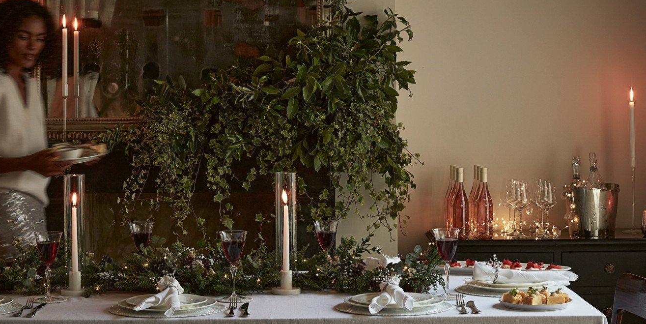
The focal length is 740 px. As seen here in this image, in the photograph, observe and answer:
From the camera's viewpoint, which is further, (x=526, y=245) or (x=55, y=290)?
(x=526, y=245)

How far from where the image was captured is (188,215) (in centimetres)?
344

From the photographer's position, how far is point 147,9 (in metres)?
3.32

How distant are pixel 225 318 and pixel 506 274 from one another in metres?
0.87

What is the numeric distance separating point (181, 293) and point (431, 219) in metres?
1.93

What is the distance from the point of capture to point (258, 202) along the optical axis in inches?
134

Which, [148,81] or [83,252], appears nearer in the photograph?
[83,252]

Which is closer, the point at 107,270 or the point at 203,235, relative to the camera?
the point at 107,270

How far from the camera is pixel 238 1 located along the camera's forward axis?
333cm

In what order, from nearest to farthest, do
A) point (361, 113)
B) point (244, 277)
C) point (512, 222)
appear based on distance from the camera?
point (244, 277) < point (361, 113) < point (512, 222)

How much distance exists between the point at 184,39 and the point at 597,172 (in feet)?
6.64

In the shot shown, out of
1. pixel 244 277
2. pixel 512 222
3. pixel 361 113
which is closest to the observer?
pixel 244 277

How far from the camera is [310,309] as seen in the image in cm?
179

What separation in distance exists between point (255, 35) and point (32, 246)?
150cm

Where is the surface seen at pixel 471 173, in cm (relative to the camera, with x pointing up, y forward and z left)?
(-6, 363, -73)

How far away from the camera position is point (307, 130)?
10.1ft

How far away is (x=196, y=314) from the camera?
173 centimetres

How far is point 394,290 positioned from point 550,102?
7.12ft

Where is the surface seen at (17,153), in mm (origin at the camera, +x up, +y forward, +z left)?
(37, 3176, 1339)

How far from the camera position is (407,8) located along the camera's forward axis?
3636 mm

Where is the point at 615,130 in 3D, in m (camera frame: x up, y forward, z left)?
(0.15, 3.66, -1.43)

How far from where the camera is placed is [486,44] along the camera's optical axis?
12.0ft

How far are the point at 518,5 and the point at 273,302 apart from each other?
2351 mm
